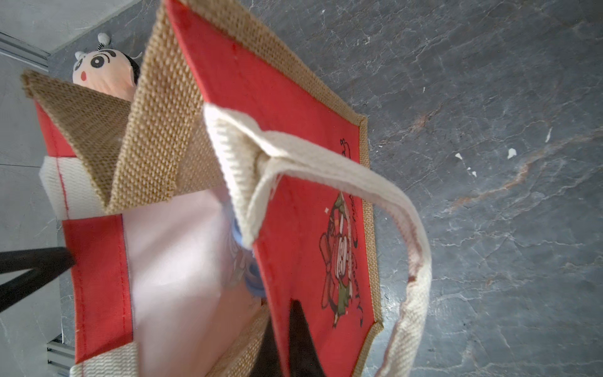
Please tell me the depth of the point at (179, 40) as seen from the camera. The camera is 0.062 m from the point at (179, 40).
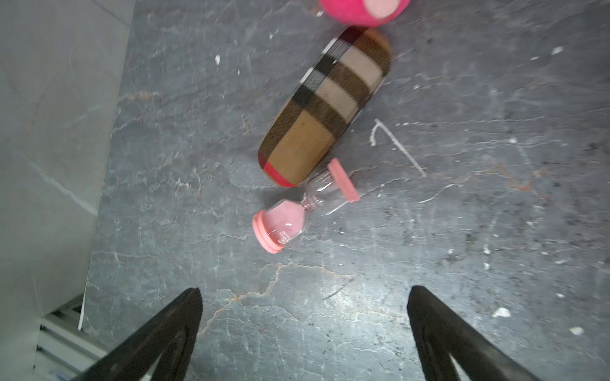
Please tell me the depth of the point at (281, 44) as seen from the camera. The camera is 0.245 m from the point at (281, 44).
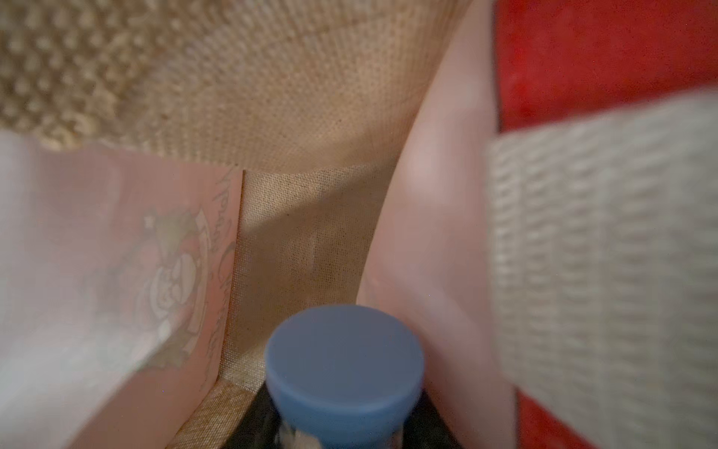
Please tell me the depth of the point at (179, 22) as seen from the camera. The camera is 0.048 m from the point at (179, 22).
